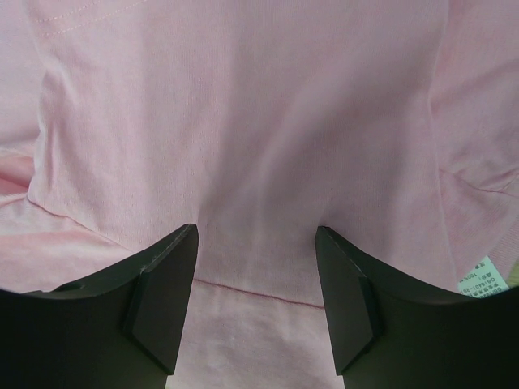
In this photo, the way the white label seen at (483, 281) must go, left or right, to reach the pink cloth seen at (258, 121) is left.
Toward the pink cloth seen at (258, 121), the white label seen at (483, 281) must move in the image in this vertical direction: up.
